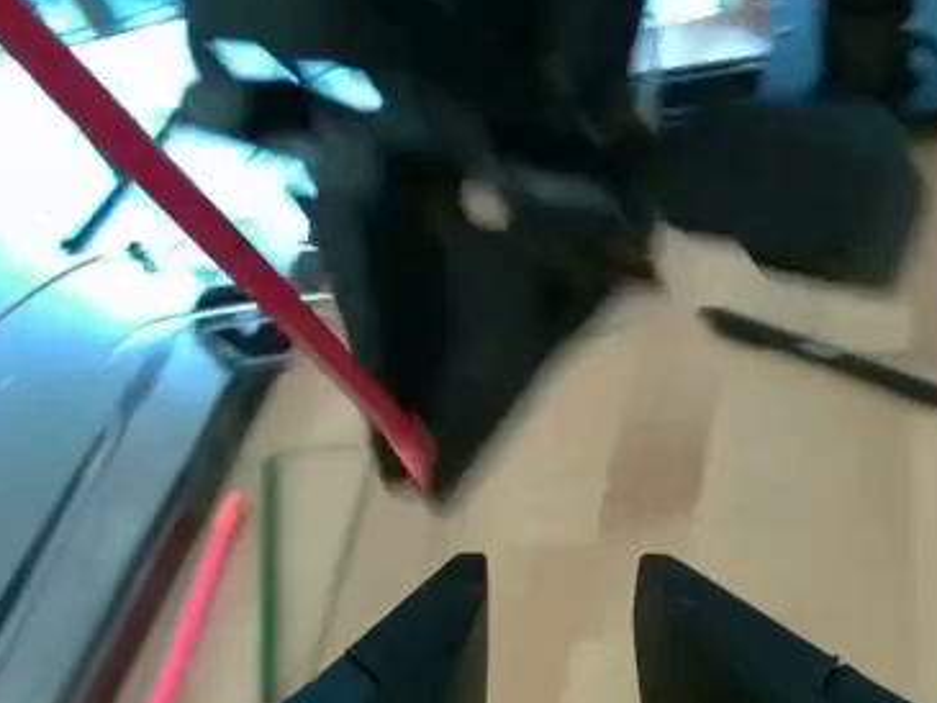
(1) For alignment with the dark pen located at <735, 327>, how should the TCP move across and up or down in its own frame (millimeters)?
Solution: Move 122 mm to the right and 33 mm down.
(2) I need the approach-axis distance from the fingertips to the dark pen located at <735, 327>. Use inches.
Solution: About 13.9 in, forward only.
